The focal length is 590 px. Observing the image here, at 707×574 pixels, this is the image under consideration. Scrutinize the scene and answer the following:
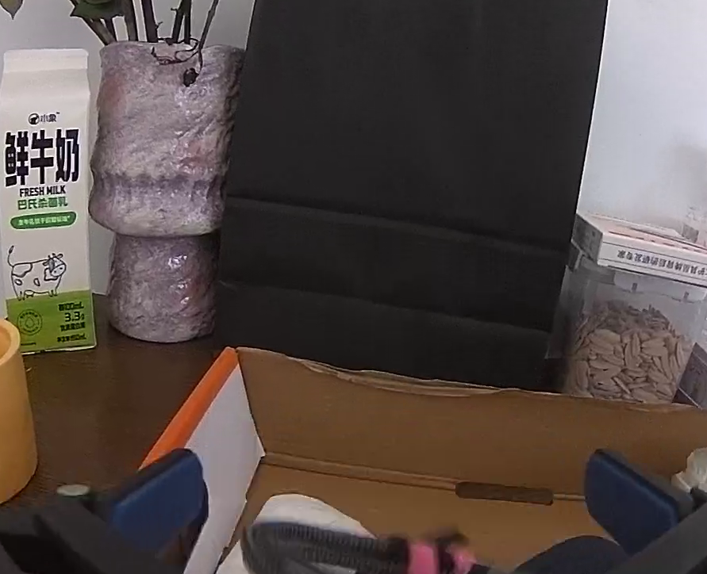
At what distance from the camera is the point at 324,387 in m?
0.315

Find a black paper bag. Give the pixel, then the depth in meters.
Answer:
(413, 143), 0.407 meters

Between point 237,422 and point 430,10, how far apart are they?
0.300 meters

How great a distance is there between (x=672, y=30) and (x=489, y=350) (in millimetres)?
339

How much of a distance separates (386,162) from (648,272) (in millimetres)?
194

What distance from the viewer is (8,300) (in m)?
0.401

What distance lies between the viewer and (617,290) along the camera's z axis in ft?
1.304

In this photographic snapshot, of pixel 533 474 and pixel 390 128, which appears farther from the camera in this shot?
pixel 390 128

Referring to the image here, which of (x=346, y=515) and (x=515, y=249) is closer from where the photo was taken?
(x=346, y=515)

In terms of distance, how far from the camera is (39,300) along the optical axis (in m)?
0.413

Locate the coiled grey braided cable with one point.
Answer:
(385,572)

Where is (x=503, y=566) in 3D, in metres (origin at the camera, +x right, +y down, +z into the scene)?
(0.074, 0.141, 0.269)

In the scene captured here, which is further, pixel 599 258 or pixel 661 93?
pixel 661 93

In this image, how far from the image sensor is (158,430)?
1.171ft

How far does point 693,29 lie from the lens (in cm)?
44.3

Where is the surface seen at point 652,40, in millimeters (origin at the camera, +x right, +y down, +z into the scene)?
(265, -227, 453)

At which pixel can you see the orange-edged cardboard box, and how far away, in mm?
[480, 413], 310 mm

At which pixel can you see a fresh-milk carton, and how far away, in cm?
(45,199), 39.5 cm

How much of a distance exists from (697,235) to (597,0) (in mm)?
233

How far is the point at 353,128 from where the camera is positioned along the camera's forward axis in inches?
16.17

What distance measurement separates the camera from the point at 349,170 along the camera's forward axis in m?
0.418
